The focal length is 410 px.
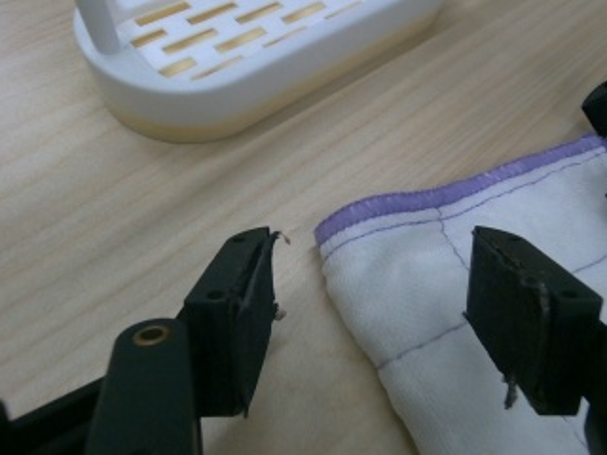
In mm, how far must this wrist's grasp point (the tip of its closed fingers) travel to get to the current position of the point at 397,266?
18

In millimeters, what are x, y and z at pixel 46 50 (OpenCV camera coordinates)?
(-97, -67, 164)

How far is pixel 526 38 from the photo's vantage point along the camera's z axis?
19.6 centimetres

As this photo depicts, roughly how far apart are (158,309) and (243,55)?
0.316 ft

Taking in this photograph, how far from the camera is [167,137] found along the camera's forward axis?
0.148 meters

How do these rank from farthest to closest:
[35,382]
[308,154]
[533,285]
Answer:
[308,154] > [35,382] > [533,285]

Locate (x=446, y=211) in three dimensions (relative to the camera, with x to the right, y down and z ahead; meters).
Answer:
(0.047, -0.005, 0.132)

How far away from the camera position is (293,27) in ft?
0.542

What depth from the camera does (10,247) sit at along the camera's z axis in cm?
12.8

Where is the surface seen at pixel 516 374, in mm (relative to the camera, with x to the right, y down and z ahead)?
(40, 28, 74)

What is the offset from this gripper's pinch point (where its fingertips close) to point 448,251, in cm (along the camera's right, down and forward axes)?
(2.4, 0.0, 0.7)

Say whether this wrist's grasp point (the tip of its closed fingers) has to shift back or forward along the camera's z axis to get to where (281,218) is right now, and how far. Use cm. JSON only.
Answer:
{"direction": "forward", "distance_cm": 2.8}

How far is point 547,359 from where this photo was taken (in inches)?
2.58

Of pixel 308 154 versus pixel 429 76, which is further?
pixel 429 76

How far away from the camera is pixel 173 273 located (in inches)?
5.05

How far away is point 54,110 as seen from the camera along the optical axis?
15.2 cm

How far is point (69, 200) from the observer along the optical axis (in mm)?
137

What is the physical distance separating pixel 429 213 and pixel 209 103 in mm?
80

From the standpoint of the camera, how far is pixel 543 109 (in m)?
0.175

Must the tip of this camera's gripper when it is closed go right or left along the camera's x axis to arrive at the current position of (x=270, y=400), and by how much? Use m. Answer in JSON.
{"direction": "left", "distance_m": 0.029}

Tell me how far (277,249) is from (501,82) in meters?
0.131

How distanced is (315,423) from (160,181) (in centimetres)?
9.1

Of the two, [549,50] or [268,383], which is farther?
[549,50]

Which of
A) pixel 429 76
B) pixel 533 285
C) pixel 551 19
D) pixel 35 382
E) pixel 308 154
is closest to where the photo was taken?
pixel 533 285

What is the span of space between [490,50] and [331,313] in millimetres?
152
